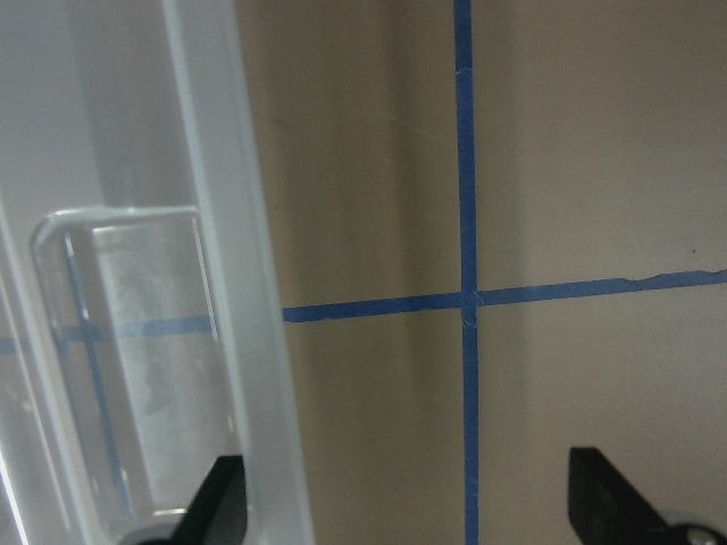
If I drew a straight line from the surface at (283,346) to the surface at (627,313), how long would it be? 224 mm
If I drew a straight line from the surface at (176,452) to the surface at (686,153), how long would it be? 369 mm
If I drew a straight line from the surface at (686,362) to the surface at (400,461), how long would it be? 206 mm
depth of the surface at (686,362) 358 mm
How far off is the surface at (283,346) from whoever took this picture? 327 mm
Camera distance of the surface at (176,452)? 337 mm
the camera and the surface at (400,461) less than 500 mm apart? yes
